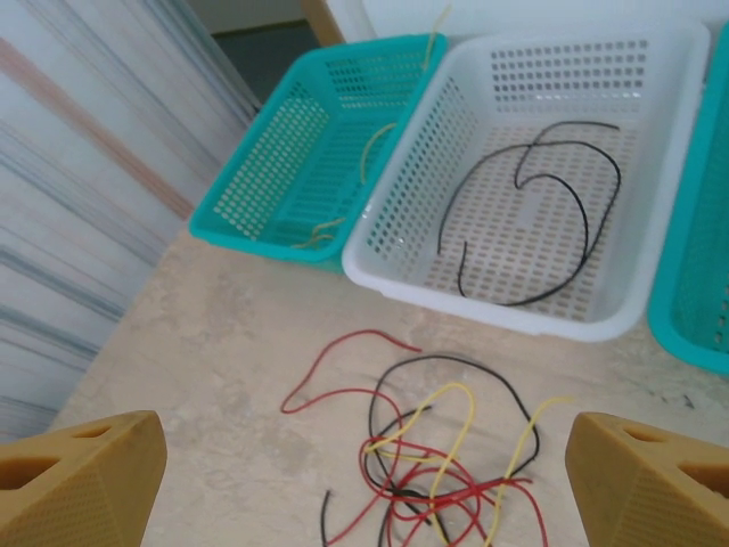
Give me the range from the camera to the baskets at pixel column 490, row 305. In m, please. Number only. 0.359
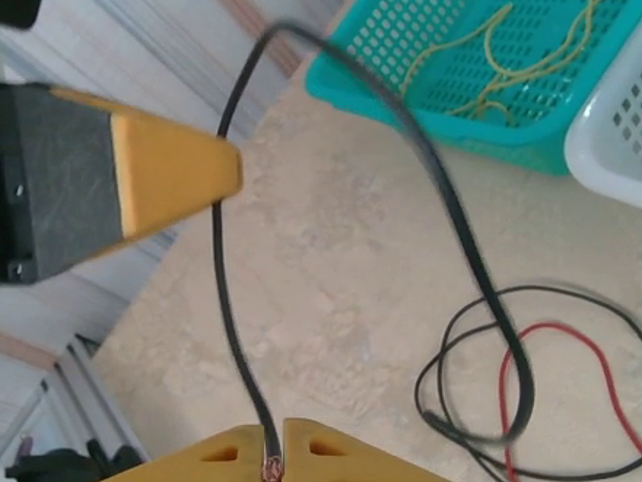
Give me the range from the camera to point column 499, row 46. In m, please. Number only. 0.554
